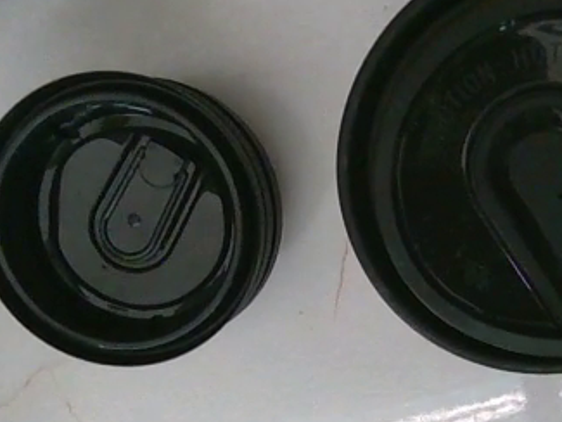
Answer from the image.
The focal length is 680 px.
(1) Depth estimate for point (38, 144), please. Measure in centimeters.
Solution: Point (38, 144) sits about 22.4 centimeters away.
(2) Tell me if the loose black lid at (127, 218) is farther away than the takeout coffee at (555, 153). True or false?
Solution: true
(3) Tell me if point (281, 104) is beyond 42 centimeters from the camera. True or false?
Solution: false
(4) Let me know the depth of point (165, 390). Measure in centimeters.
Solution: 27.8 centimeters or so.
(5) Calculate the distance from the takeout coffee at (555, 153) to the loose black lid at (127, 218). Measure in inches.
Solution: I get 5.9 inches.
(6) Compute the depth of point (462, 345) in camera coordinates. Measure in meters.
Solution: It's 0.143 meters away.
